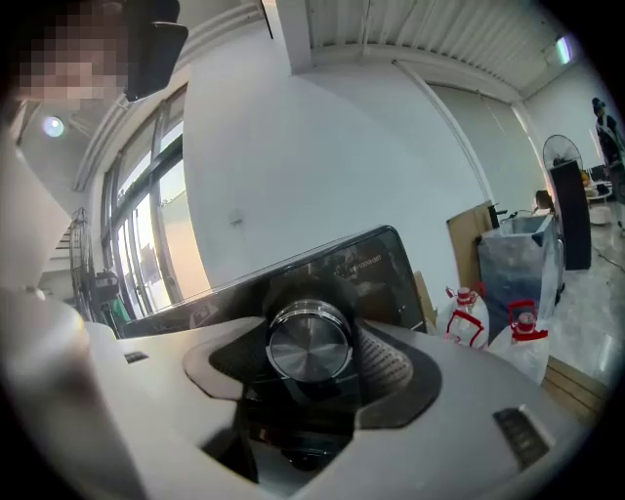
(1) Could you estimate how far point [380, 163] is from the camera? Use centimeters. Round it. Don't use digits.
Solution: eighty-six centimetres
(2) Could you figure out which of point [214, 251] and point [382, 297] is farther away?
Solution: point [214, 251]
(3) What distance is point [270, 264] from the camera at? Use centimeters. Round it. Don't use digits.
Solution: ninety-two centimetres
(4) point [392, 135] vs point [405, 270], which is further away
Solution: point [392, 135]
(5) What depth does the camera see point [337, 187] at? Use centimeters. Round it. Don't use digits.
Solution: eighty-eight centimetres
(6) Between point [214, 251] and point [405, 270], what's the distance? Use centimeters. Round it. Don't use digits.
Solution: one hundred twelve centimetres
(7) what is distance between point [337, 187] and point [382, 297]
Use centimeters. Round it. Don't use digits.
Solution: eighty-eight centimetres
